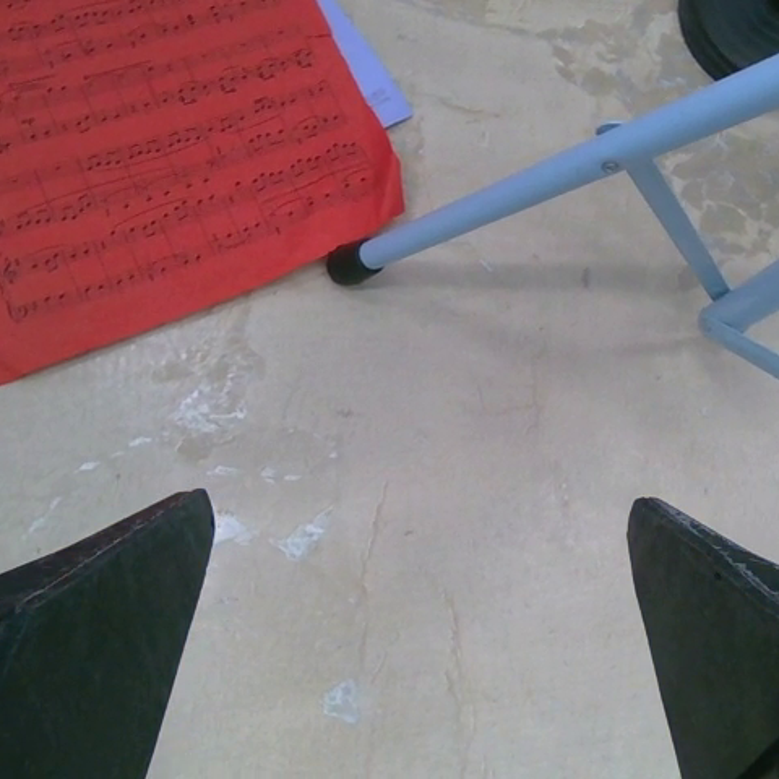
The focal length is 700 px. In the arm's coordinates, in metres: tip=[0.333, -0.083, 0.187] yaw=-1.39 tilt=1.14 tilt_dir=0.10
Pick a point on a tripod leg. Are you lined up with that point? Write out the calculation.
Tripod leg: at (666, 138)
Where the gripper would land if lowered straight down: (364, 558)
Gap right in the picture ≈ 0.073 m
Gap up in the picture ≈ 0.113 m
Picture right, in the arm's axes = (cos(yaw), sin(yaw)) = (cos(-1.39), sin(-1.39)) = (0.180, -0.984)
Picture up, in the arm's axes = (-sin(yaw), cos(yaw)) = (0.984, 0.180)
Move = gap right × picture right + gap up × picture up = 0.073 × (0.180, -0.984) + 0.113 × (0.984, 0.180) = (0.124, -0.051) m
Target = tip + move = (0.333, -0.083) + (0.124, -0.051) = (0.457, -0.134) m
Length of the move = √(0.124² + (-0.051)²) = 0.134 m
Lined up (within 0.02 m)? 0.134 ≥ 0.02, so no
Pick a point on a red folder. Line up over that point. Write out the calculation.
Red folder: at (130, 163)
Where the gripper would land if lowered straight down: (364, 558)
Gap right in the picture ≈ -0.120 m
Gap up in the picture ≈ 0.180 m
Picture right, in the arm's axes = (cos(yaw), sin(yaw)) = (cos(-1.39), sin(-1.39)) = (0.180, -0.984)
Picture up, in the arm's axes = (-sin(yaw), cos(yaw)) = (0.984, 0.180)
Move = gap right × picture right + gap up × picture up = -0.120 × (0.180, -0.984) + 0.180 × (0.984, 0.180) = (0.156, 0.150) m
Target = tip + move = (0.333, -0.083) + (0.156, 0.150) = (0.489, 0.067) m
Length of the move = √(0.156² + 0.150²) = 0.216 m
Already lined up (within 0.02 m)? 0.216 ≥ 0.02, so no
